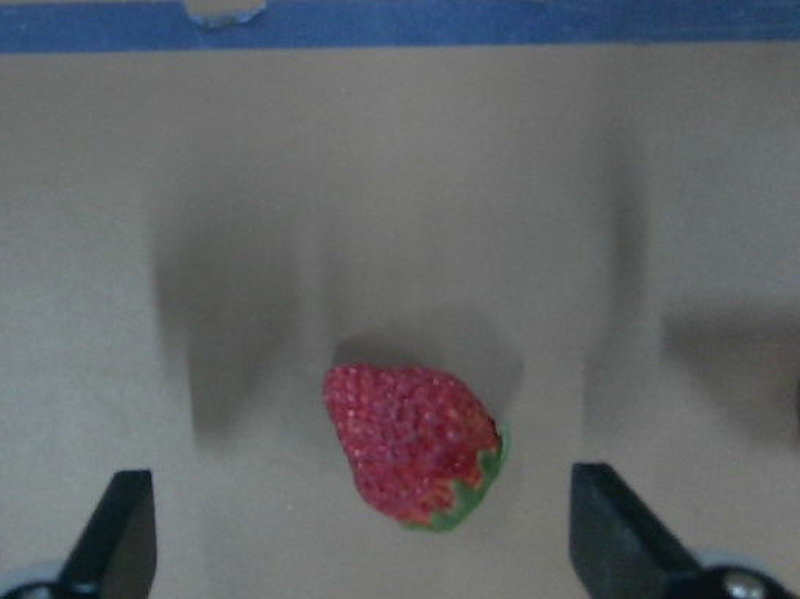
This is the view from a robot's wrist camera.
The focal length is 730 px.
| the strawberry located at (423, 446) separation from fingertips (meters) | 0.028 |
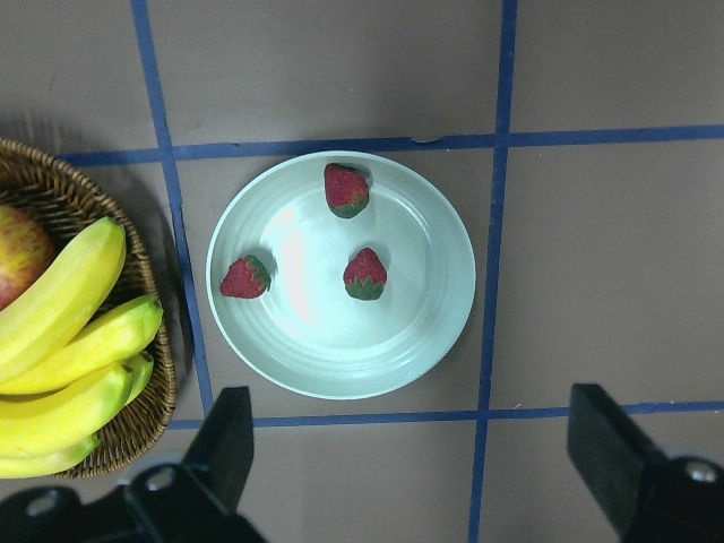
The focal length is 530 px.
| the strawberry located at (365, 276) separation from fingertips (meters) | 0.219 |
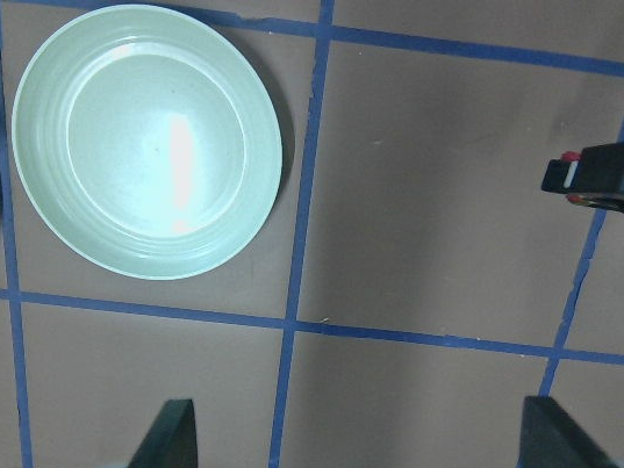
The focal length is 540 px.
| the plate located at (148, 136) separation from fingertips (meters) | 0.323 |
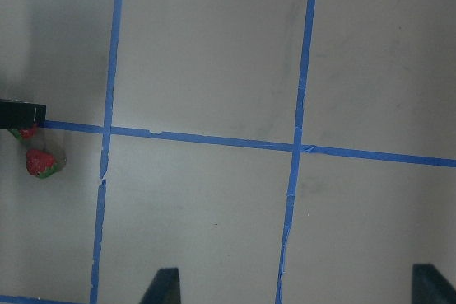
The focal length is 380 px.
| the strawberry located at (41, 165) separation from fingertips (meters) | 0.414 |
